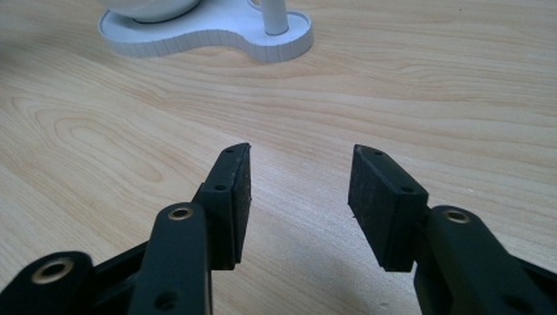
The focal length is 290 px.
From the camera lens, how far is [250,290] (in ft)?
0.405

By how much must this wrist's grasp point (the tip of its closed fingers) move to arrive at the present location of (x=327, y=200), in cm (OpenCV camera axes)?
(1.7, 1.5, 3.4)

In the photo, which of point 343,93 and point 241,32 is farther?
point 241,32

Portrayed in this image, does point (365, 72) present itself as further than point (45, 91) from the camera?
No

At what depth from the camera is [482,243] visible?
5.9 centimetres

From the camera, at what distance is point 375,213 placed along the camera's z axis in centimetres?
8.5

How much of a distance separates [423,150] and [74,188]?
0.209 metres

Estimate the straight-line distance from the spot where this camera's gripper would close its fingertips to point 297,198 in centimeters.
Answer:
4.0

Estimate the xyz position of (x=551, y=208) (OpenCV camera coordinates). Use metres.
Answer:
(0.123, 0.023, 0.128)

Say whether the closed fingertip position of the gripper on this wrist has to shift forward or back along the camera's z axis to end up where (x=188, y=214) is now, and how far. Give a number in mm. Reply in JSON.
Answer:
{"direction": "back", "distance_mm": 43}

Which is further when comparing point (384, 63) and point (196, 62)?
point (196, 62)

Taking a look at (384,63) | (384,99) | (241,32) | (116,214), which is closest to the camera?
(116,214)

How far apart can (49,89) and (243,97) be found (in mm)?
190

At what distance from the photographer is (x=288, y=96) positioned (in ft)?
0.665

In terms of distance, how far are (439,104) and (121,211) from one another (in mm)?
200

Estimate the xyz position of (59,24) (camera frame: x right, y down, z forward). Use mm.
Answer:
(-274, -167, 356)

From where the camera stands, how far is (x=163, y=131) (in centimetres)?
19.8

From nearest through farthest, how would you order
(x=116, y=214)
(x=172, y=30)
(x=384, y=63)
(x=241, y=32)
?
(x=116, y=214) < (x=384, y=63) < (x=241, y=32) < (x=172, y=30)

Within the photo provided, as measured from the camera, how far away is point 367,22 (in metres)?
0.253

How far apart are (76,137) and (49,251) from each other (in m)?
0.091

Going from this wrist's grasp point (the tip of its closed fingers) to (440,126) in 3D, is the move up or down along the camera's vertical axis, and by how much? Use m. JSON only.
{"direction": "up", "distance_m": 0.024}

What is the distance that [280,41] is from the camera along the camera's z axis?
22.6 centimetres

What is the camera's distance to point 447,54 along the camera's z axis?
0.208 meters

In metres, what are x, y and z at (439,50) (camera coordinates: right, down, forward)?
(0.121, -0.080, 0.213)

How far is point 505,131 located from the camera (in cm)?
15.8

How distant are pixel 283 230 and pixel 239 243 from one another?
6.2 centimetres

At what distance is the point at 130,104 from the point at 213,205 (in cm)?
18.9
